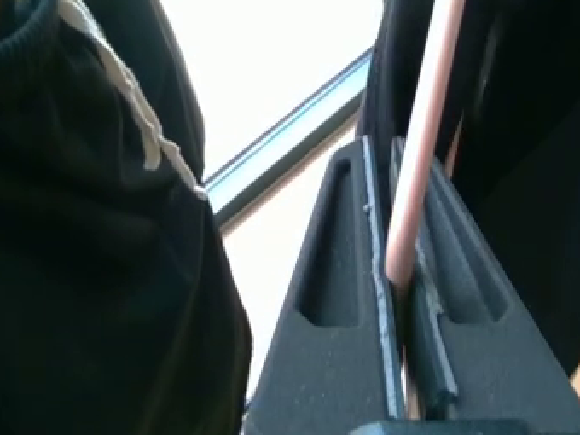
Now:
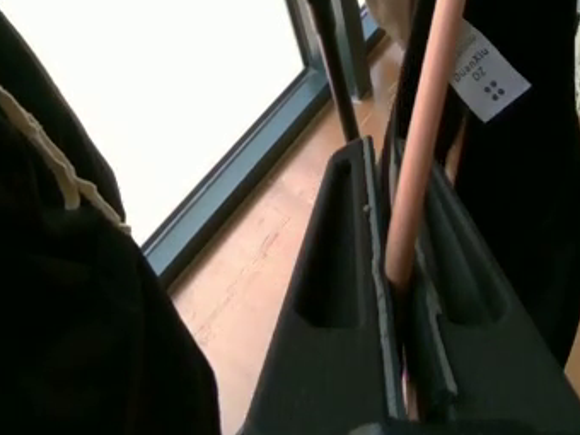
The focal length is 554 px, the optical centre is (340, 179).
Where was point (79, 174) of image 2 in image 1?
[165, 133]
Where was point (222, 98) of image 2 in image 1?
[298, 53]
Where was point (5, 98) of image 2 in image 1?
[106, 51]
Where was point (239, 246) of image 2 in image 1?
[291, 204]
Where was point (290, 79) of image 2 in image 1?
[369, 44]
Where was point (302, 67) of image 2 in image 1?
[383, 33]
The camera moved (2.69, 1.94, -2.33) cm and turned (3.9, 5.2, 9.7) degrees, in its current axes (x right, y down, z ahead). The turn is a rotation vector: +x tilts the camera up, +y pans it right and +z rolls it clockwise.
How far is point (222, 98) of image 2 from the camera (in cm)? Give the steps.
Same point in image 1: (298, 53)
Lens distortion: small
Without the rotation = (298, 53) rotated by (-3.9, -5.2, -9.7) degrees = (230, 104)
Disparity in x = 230 - 222 = 8 px, too small to triangulate
Depth by eye ≈ 136.9 cm
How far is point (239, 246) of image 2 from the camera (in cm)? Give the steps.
Same point in image 1: (291, 204)
Lens distortion: small
Without the rotation = (291, 204) rotated by (-3.9, -5.2, -9.7) degrees = (248, 255)
Disparity in x = 248 - 239 = 9 px, too small to triangulate
Depth by eye ≈ 135.0 cm
